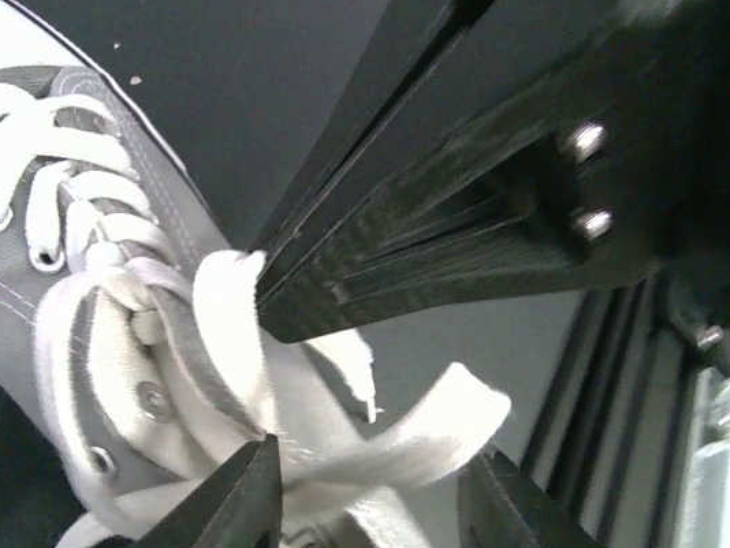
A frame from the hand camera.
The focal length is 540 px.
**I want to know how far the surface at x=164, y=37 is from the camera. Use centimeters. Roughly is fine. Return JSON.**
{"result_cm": 23}

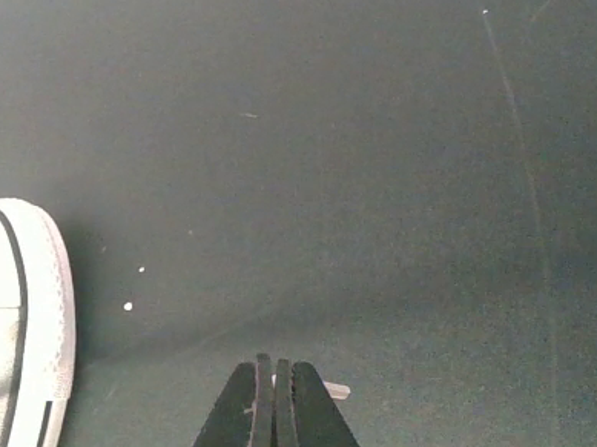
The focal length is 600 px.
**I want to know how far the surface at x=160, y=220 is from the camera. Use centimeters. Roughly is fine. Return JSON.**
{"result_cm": 27}

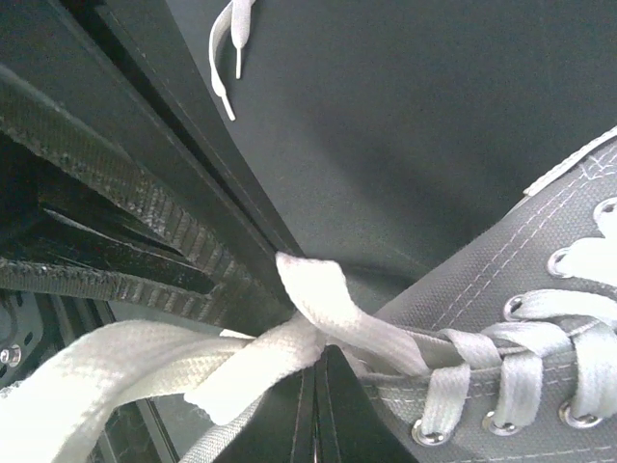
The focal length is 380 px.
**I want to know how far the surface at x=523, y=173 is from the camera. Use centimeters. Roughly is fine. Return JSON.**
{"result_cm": 14}

